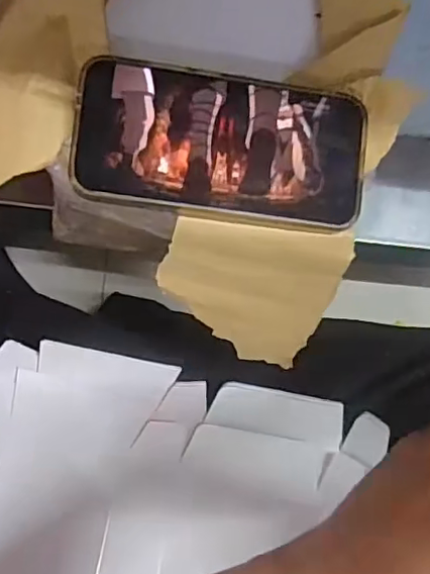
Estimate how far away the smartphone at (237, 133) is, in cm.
32.7
